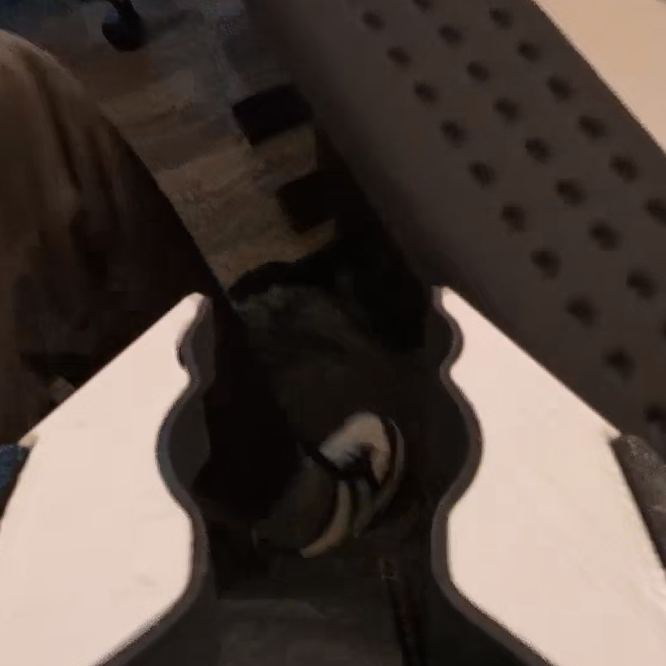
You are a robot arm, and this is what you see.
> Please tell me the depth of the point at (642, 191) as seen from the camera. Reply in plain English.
It's about 0.243 metres away.
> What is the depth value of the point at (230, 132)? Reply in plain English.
Looks like 1.134 metres.
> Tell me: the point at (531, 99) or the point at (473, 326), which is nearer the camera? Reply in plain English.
It looks like the point at (473, 326) is nearer.
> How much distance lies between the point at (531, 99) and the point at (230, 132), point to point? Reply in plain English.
Straight line: 0.942 metres.
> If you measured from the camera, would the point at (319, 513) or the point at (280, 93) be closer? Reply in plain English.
I'd say the point at (319, 513).
